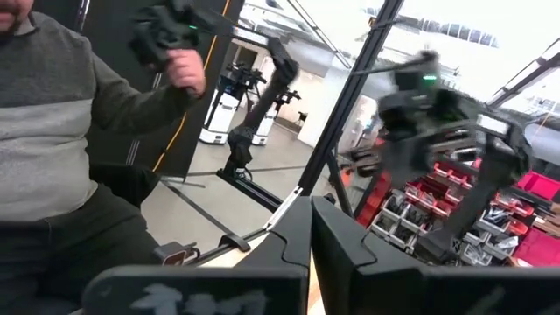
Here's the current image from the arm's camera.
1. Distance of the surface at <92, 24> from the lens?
Around 138.4 cm.
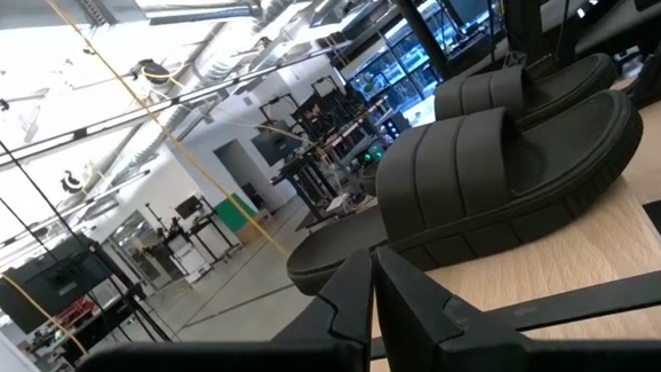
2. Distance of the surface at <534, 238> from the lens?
Around 16.5 cm.
